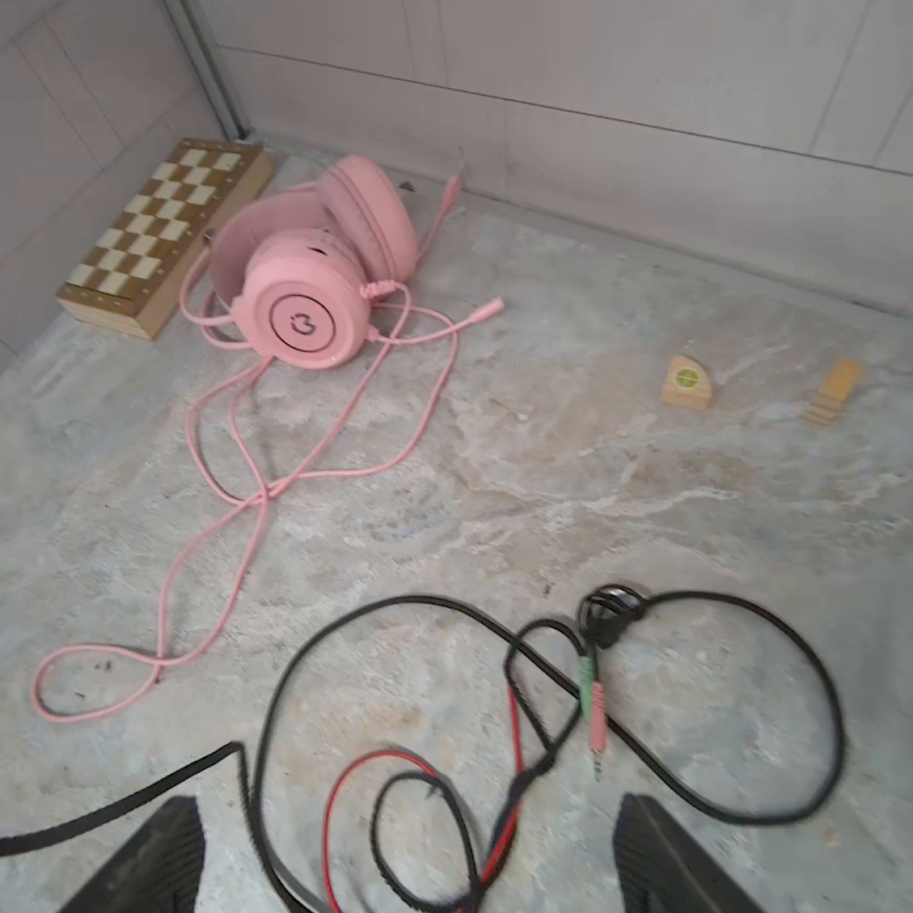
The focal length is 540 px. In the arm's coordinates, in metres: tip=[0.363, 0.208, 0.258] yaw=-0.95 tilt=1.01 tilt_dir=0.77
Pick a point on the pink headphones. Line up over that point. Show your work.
Pink headphones: pixel (304, 316)
Spot straight below the gripper: (498, 847)
Gap right in the image ≈ -0.114 m
Gap up in the image ≈ 0.337 m
Image right, in the arm's axes = (cos(yaw), sin(yaw)) = (cos(-0.95), sin(-0.95)) = (0.582, -0.813)
Image up, in the arm's axes = (-sin(yaw), cos(yaw)) = (0.813, 0.582)
Move = gap right × image right + gap up × image up = -0.114 × (0.582, -0.813) + 0.337 × (0.813, 0.582) = (0.208, 0.289) m
New position = tip + move = (0.363, 0.208) + (0.208, 0.289) = (0.571, 0.497) m
Length of the move = √(0.208² + 0.289²) = 0.356 m
Lined up already (within 0.02 m)? 0.356 ≥ 0.02, so no
